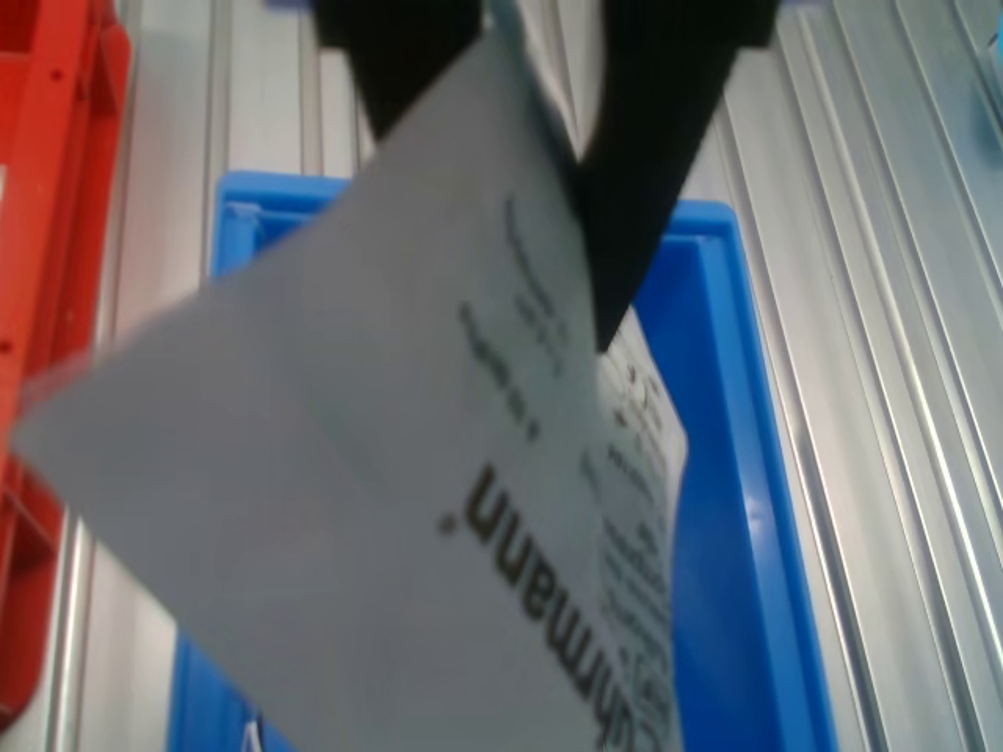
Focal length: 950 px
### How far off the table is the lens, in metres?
0.346 meters

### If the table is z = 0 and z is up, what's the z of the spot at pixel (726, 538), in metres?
0.106 meters

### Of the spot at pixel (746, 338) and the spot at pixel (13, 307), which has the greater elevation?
the spot at pixel (746, 338)

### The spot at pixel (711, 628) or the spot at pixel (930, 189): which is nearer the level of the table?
the spot at pixel (930, 189)

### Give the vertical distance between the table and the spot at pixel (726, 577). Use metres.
0.102 meters

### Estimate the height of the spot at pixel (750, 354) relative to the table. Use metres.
0.121 meters

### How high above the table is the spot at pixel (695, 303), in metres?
0.110 meters

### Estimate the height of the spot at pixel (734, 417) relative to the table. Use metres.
0.119 meters

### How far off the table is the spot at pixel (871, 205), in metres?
0.000 meters

